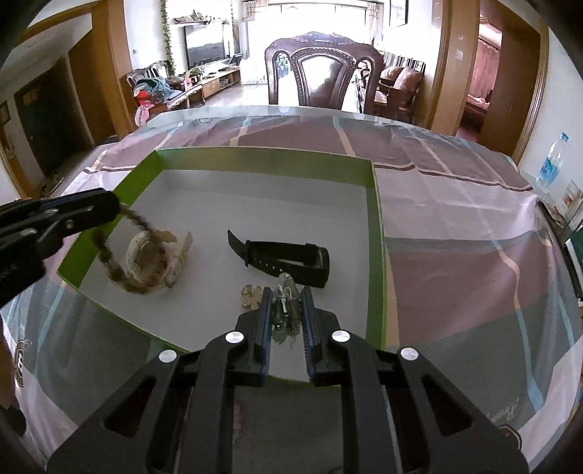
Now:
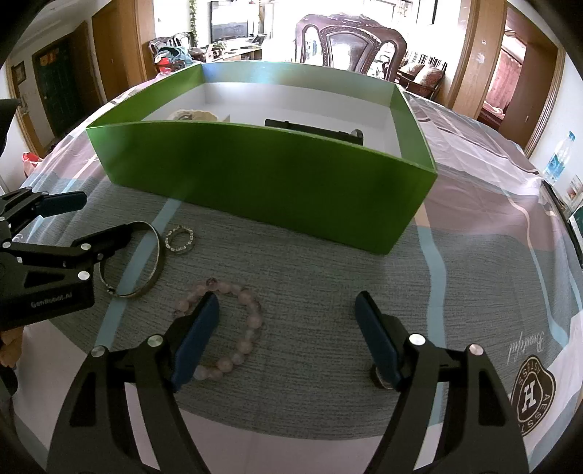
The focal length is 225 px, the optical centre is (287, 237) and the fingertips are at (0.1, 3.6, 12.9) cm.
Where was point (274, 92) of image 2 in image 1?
[240, 179]
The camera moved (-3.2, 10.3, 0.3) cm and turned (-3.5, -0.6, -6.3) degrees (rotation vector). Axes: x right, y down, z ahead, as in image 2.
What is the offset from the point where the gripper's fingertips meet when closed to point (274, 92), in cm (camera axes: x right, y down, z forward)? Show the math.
In image 1: (240, 179)
Lens distortion: too large to triangulate
Estimated depth ≈ 25.6 cm
Right of the camera ≈ -1.7 cm
Down from the camera ≈ -19.4 cm
From the fingertips = (right, down, depth) − fingertips = (-1.7, -19.4, 25.6) − (0.1, 3.6, 12.9) = (-1.8, -23.0, 12.7) cm
Between the fingers? no
